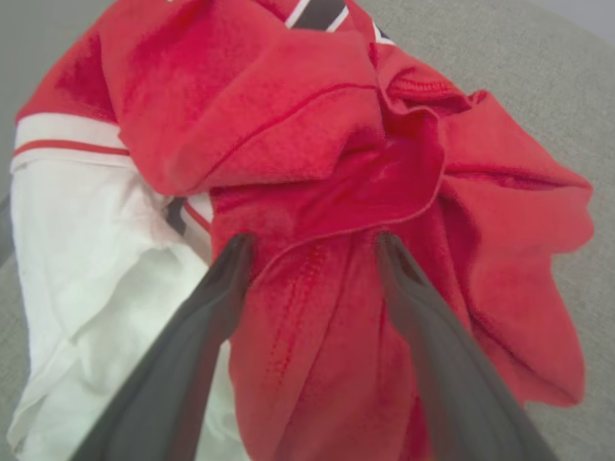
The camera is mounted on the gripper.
Tell me the distance from the viewpoint to the point at x=45, y=257.
1) 6 cm
2) 13 cm
Answer: 2
the point at x=225, y=291 vs the point at x=480, y=67, which is further away
1) the point at x=225, y=291
2) the point at x=480, y=67
Answer: 2
depth of the point at x=72, y=290
1) 12 cm
2) 3 cm
3) 6 cm
4) 1 cm
Answer: 1
quick q: the point at x=108, y=284 under 25 cm from the cam?
1) No
2) Yes
Answer: 2
